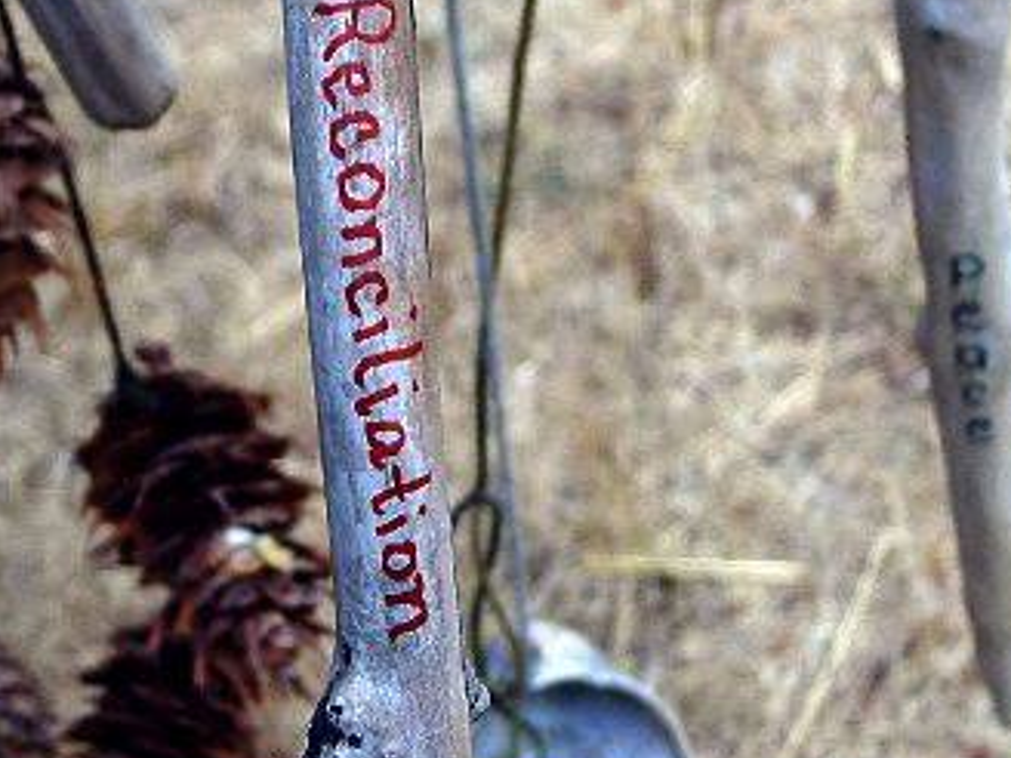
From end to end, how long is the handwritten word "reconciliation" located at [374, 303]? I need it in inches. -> 3.3
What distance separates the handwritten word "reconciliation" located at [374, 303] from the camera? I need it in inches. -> 18.3
